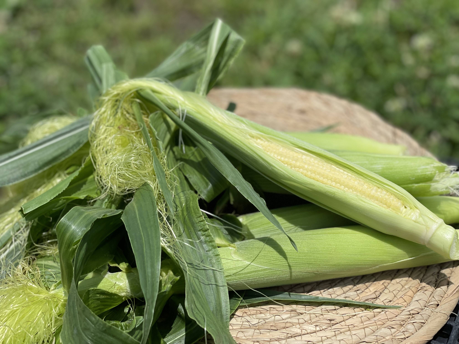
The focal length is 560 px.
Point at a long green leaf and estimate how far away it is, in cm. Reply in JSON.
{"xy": [219, 163], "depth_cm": 38.3}
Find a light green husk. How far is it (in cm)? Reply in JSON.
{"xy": [319, 257], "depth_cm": 38.3}
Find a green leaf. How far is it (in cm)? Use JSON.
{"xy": [299, 297], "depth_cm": 38.6}
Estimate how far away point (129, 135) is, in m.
0.430
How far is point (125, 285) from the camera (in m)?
0.367
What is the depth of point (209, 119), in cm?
41.1
